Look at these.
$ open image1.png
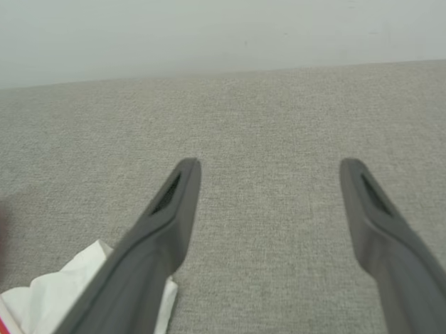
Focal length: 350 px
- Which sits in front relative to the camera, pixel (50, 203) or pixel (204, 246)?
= pixel (204, 246)
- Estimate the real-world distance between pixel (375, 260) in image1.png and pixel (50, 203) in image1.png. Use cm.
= 26.9
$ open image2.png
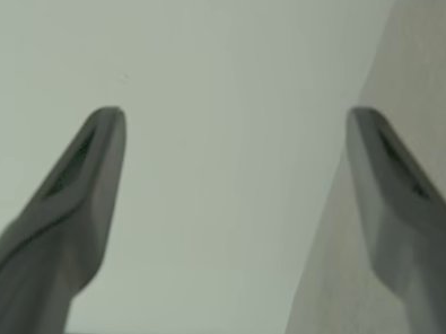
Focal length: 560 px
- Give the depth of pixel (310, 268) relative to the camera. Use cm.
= 63.0
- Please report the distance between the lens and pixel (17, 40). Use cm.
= 69.6
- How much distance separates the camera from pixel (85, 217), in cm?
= 8.6
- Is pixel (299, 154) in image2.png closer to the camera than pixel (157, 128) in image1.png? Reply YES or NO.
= NO
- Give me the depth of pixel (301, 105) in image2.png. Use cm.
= 73.8
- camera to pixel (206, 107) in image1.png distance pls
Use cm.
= 36.1
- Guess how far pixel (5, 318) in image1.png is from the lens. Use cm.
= 20.1
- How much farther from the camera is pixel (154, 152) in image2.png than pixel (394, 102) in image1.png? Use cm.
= 50.1
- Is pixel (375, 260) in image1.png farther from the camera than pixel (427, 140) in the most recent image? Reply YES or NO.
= NO
